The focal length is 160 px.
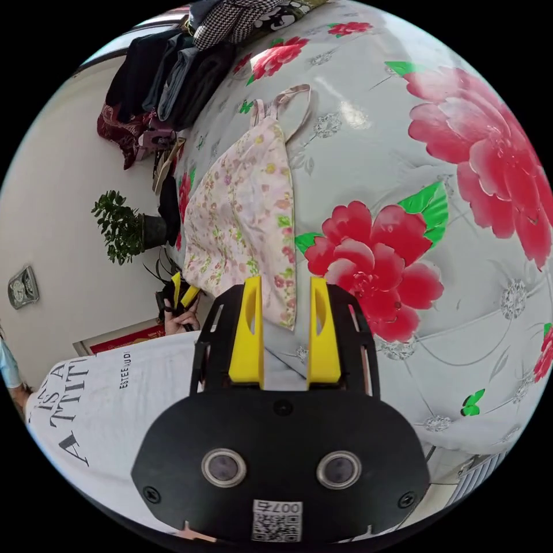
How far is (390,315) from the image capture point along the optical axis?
0.138 m

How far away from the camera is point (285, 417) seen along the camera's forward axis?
41mm
